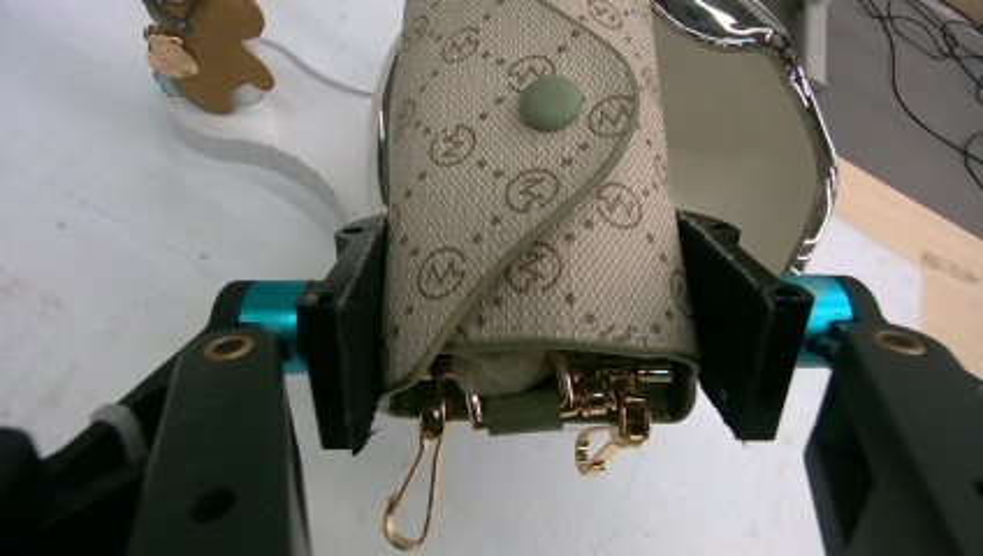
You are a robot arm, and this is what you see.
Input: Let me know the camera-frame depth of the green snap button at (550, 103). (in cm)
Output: Estimated at 9.3 centimetres.
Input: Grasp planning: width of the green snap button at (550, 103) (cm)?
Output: That'd be about 1.2 centimetres.
